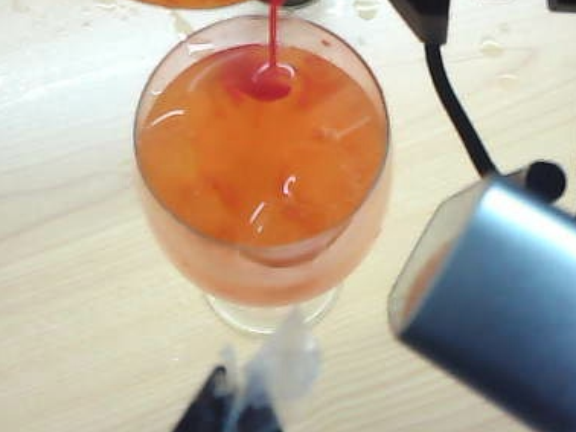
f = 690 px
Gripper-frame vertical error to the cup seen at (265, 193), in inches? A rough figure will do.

down by 1 inch

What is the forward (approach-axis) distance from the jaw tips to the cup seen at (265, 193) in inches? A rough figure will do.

about 3 inches

